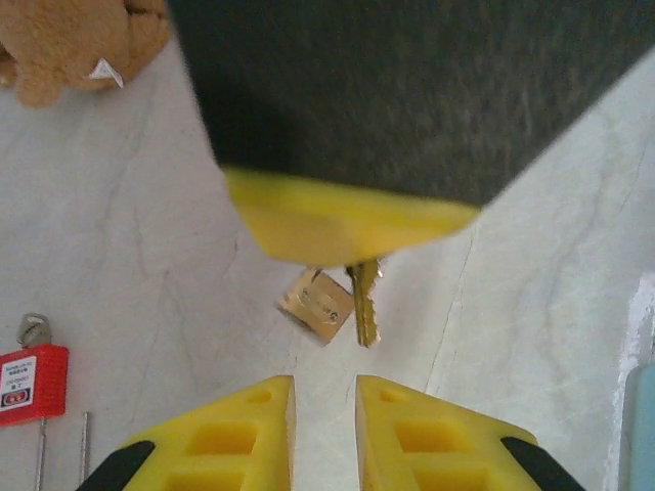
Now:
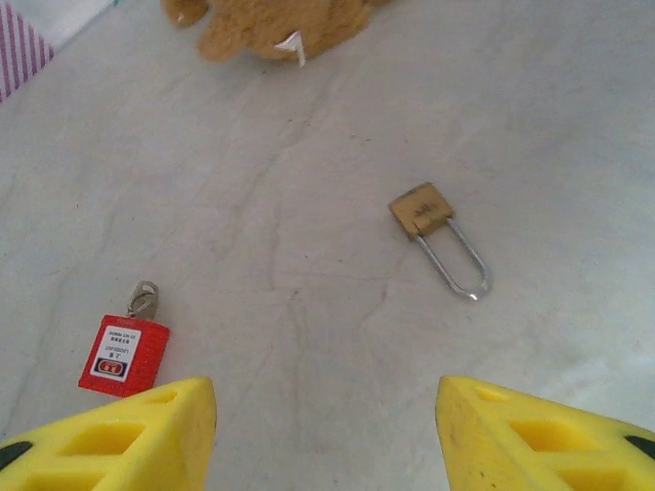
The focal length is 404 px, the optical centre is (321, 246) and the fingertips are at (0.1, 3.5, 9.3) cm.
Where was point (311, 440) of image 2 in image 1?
[208, 382]
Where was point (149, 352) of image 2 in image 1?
[51, 371]
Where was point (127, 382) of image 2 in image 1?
[34, 403]
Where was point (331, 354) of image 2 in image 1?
[206, 310]
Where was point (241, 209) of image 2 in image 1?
[104, 224]
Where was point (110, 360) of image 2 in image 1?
[13, 392]
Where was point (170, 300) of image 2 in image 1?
[61, 323]
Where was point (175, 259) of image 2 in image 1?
[57, 287]
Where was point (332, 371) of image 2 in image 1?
[210, 323]
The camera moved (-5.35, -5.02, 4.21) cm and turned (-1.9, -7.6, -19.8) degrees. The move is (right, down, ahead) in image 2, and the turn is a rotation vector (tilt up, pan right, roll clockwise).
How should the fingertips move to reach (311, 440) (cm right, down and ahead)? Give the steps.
Match in image 1: (208, 382)
Lens distortion: small
Without the rotation = (208, 382) rotated by (1.9, 7.6, 19.8) degrees = (229, 328)
Shift in y = 328 - 440 = -112 px
Pixels from centre = 328 - 246 = 82 px
Depth = (focal length · move down - pixels from centre · move ahead) / shift = (404 · (-5.02) - 82 · 4.21) / (-112) = (-2028.08 - 345.22) / (-112) = -2373.3 / (-112) = 21.2 cm
Right of the camera = (x - centre x) · depth / focal length = (311 - 321) · 21.2 / 404 = -0.5 cm
Down from the camera = (y - centre y) · depth / focal length = (440 - 246) · 21.2 / 404 = 10.2 cm
From the fingertips = (right, down, depth) - fingertips = (-0.5, 10.2, 21.2) - (0.1, 3.5, 9.3) = (-0.6, 6.7, 11.9) cm
Would the fingertips close on that exact spot? no
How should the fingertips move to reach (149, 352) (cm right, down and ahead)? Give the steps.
Match in image 1: (51, 371)
Lens distortion: small
Without the rotation = (51, 371) rotated by (1.9, 7.6, 19.8) degrees = (102, 266)
Shift in y = 266 - 352 = -86 px
Pixels from centre = 266 - 246 = 20 px
Depth = (focal length · move down - pixels from centre · move ahead) / shift = (404 · (-5.02) - 20 · 4.21) / (-86) = (-2028.08 - 84.2) / (-86) = -2112.28 / (-86) = 24.6 cm
Right of the camera = (x - centre x) · depth / focal length = (149 - 321) · 24.6 / 404 = -10.5 cm
Down from the camera = (y - centre y) · depth / focal length = (352 - 246) · 24.6 / 404 = 6.5 cm
From the fingertips = (right, down, depth) - fingertips = (-10.5, 6.5, 24.6) - (0.1, 3.5, 9.3) = (-10.6, 3.0, 15.3) cm
Would the fingertips close on that exact spot? no
